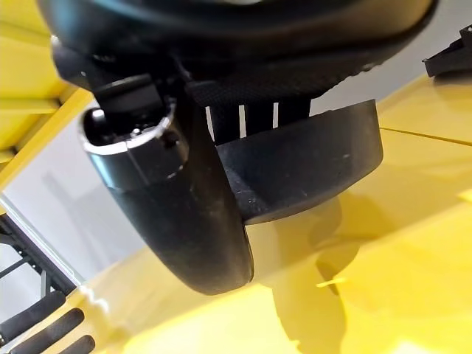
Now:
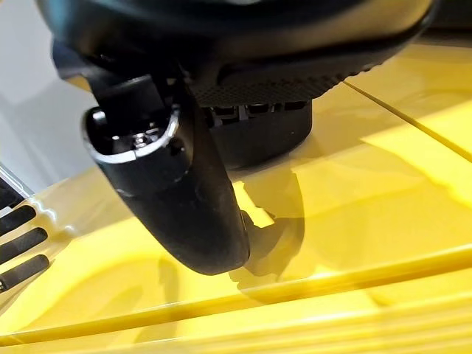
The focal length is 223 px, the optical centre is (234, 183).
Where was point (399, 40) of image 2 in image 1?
on the gripper
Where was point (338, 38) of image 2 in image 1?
on the gripper
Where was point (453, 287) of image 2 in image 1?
out of view
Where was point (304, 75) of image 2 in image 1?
on the gripper
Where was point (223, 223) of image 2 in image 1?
on the gripper
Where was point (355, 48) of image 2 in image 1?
on the gripper
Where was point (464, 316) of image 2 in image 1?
out of view
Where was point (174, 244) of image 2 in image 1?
on the gripper
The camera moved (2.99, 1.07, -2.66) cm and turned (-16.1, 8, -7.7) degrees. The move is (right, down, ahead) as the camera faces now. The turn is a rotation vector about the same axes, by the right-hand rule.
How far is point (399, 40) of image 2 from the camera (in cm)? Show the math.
In image 1: it moves with the camera, so can't triangulate
Depth by eye ≈ 5.0 cm
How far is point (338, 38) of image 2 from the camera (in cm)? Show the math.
In image 1: it moves with the camera, so can't triangulate
Depth by eye ≈ 4.9 cm
